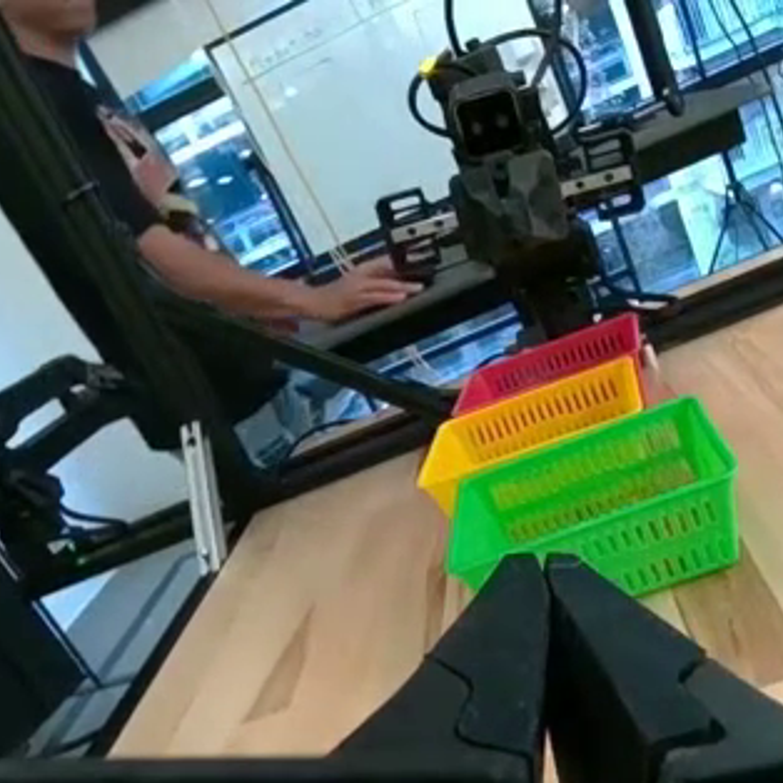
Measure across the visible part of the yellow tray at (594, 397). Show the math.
Physical size ≈ 17.8 cm
Opposite edges: (420, 483), (634, 365)
Apparent size = √((634 − 420)² + (483 − 365)²) = 244 px
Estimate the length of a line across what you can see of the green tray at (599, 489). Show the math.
Physical size ≈ 15.0 cm
Opposite edges: (451, 569), (733, 472)
Apparent size = √((733 − 451)² + (569 − 472)²) = 298 px
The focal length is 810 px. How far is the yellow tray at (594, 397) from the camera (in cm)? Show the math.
Distance = focal length × physical size ÷ apparent size = 810 × 17.8 ÷ 244 = 59.1 cm
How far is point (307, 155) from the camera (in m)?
3.17
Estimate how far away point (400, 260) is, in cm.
59.0
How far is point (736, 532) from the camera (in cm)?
39.9
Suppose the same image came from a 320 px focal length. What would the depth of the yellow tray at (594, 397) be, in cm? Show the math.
Distance = focal length × physical size ÷ apparent size = 320 × 17.8 ÷ 244 = 23.3 cm
